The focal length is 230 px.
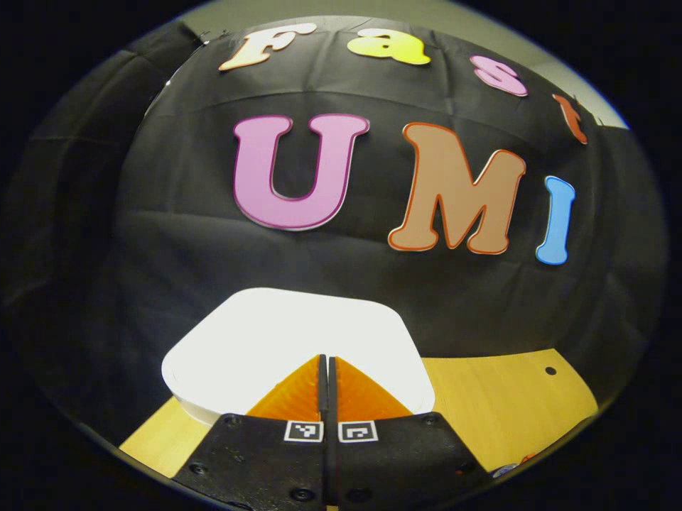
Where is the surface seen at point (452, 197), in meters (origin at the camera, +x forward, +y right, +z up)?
(0.405, 0.229, 0.134)

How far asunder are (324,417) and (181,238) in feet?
1.936

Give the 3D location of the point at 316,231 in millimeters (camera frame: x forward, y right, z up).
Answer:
(462, -51, 58)

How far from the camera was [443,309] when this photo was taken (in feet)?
1.629

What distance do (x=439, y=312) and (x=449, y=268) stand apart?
13.0cm

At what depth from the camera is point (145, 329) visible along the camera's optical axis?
559 mm

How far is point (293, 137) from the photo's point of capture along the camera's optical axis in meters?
0.403

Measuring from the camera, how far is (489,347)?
1.704ft

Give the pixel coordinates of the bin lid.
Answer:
(295, 333)

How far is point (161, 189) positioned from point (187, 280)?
303 millimetres

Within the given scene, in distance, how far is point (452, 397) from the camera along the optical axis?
34.5cm

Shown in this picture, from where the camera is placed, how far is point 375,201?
1.414 ft

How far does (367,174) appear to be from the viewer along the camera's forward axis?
415 millimetres

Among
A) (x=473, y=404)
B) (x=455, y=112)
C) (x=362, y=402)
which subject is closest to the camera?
(x=362, y=402)

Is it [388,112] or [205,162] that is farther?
[205,162]

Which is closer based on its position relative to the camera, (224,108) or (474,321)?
(224,108)

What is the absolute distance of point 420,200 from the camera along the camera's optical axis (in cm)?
40.8

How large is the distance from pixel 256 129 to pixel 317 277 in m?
0.409
